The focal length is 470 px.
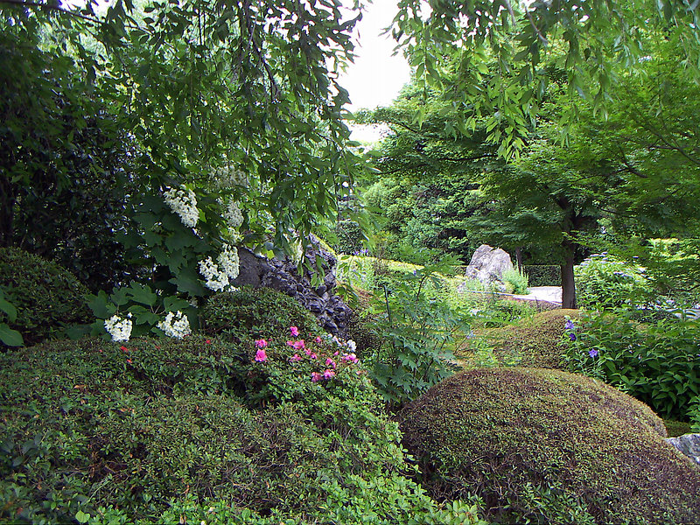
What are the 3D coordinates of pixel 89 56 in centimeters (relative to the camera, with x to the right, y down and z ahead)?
(-160, -127, 288)

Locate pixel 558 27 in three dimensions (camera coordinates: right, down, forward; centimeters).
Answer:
(101, -114, 228)

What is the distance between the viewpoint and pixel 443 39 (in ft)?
8.52

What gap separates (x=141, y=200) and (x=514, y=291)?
1050 centimetres

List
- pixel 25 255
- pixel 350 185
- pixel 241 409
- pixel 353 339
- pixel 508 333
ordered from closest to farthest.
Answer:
pixel 241 409 < pixel 350 185 < pixel 25 255 < pixel 353 339 < pixel 508 333

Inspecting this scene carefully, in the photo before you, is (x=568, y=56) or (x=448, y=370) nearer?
(x=568, y=56)

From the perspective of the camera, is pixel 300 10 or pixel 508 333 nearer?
pixel 300 10

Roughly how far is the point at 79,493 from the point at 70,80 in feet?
9.90

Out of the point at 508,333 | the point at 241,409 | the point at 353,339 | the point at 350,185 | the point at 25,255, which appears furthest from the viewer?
the point at 508,333

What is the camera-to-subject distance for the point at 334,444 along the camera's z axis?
2133 mm

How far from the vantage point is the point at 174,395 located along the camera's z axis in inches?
82.0

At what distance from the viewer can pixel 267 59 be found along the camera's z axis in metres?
2.86

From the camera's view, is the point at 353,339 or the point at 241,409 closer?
the point at 241,409

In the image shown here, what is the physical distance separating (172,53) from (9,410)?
2.52 m

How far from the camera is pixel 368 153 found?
2580 millimetres

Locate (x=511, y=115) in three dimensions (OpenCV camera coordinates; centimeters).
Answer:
(97, -88, 281)

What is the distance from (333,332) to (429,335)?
3.33ft

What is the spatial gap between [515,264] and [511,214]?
9476 mm

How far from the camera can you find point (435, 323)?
10.4ft

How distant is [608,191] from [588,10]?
4.07m

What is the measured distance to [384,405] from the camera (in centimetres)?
279

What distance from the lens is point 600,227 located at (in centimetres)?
1009

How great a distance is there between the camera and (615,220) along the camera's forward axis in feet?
19.6
